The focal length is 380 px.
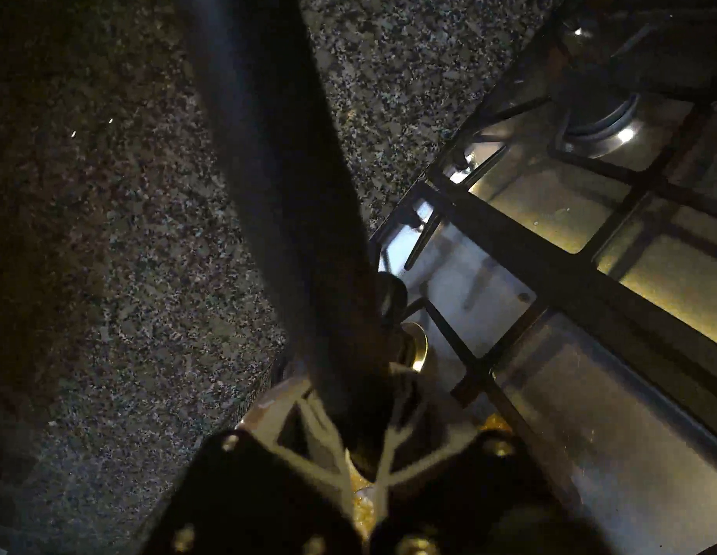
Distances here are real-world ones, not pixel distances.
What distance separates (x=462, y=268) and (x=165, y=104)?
1.147ft

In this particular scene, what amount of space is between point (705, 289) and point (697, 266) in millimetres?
17

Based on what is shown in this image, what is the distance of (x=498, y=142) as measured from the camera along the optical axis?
13.95 inches

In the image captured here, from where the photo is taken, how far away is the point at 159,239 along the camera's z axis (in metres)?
0.443

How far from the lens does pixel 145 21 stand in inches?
13.18

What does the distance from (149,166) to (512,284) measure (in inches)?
15.50

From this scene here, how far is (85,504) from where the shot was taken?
0.614 meters

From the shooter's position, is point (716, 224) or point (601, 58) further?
point (601, 58)

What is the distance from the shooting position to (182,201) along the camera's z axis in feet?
1.413

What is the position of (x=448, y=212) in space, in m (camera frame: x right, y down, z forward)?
(0.086, -0.062, 0.355)

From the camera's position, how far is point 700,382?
0.465 feet

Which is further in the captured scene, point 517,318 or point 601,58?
point 601,58

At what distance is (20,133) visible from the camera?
346mm

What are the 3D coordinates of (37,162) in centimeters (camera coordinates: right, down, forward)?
(-35.6, -12.6, 36.5)

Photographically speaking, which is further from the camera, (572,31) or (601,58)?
(572,31)

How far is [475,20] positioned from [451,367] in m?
0.408

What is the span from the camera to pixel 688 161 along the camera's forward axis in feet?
0.639
